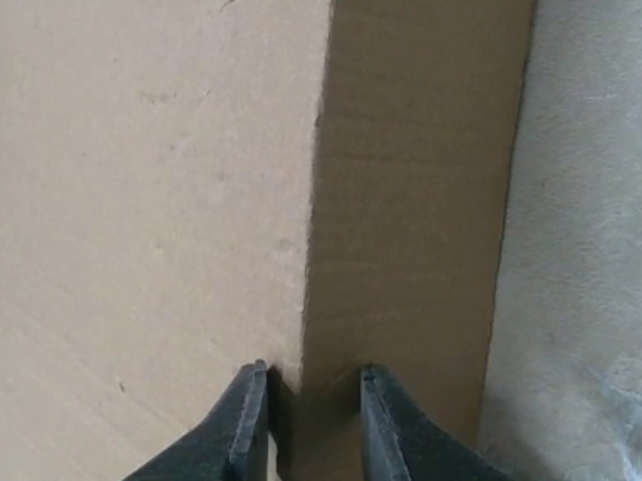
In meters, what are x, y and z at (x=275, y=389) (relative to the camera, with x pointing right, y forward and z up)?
(-0.009, 0.141, -0.029)

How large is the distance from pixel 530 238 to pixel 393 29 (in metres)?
0.06

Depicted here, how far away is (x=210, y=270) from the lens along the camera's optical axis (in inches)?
6.25

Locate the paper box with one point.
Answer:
(144,181)

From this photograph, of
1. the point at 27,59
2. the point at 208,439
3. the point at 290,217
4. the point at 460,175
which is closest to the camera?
the point at 208,439

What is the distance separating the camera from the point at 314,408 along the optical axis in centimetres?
14.0

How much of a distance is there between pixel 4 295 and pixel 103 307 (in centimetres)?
8.4

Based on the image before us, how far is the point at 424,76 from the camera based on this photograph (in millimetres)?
146

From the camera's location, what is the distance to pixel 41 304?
0.23 metres

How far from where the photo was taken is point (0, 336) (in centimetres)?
26.4

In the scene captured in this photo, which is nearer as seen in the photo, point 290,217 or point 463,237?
point 290,217

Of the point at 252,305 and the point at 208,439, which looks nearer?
the point at 208,439

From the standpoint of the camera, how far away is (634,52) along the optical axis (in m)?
0.15

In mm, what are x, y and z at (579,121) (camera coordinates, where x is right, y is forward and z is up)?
(56, 158, 26)

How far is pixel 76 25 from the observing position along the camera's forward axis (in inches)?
8.39

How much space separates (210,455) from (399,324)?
0.199 feet

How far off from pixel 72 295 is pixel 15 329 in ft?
0.17

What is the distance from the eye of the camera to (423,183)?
0.15 m
